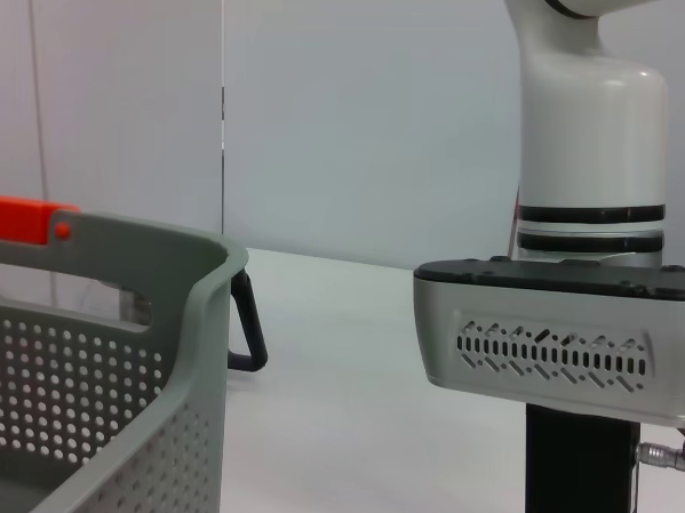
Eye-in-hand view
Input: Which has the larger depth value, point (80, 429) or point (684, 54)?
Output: Point (684, 54).
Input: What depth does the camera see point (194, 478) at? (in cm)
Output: Roughly 31.5 cm.
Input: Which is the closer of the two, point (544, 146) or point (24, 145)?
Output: Point (544, 146).
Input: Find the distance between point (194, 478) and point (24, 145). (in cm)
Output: Roughly 33.8 cm.
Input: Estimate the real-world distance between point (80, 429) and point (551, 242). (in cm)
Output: Roughly 29.4 cm.
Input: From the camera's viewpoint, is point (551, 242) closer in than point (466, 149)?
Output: Yes.
